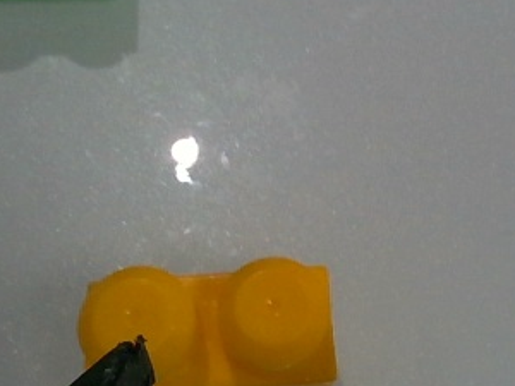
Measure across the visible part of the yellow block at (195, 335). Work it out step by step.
True span: about 5.8 cm
Opposite edges: (80, 343), (334, 327)
Apparent span = sqrt((334 - 80)^2 + (343 - 327)^2) = 255 px
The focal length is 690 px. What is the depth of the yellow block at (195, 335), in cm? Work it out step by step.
Depth = focal length * true span / apparent span = 690 * 5.8 / 255 = 15.7 cm
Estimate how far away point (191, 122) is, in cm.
24.7
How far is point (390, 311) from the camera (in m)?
0.224
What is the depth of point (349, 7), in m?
0.276
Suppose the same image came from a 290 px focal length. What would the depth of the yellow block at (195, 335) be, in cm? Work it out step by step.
Depth = focal length * true span / apparent span = 290 * 5.8 / 255 = 6.6 cm
